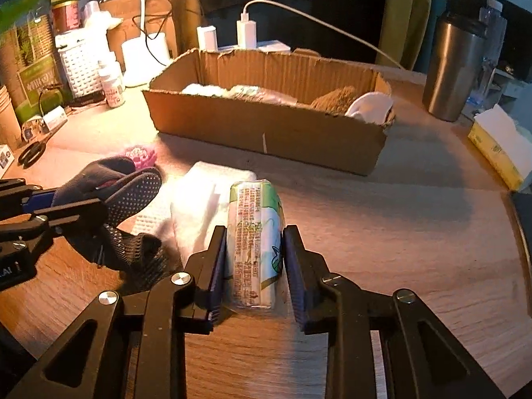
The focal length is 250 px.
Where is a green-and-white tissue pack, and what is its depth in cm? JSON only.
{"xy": [256, 238], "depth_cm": 10.5}
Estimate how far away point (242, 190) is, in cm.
12.5
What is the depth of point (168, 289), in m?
0.072
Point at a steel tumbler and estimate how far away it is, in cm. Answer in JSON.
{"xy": [455, 66], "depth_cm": 24.0}
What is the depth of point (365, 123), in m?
0.185
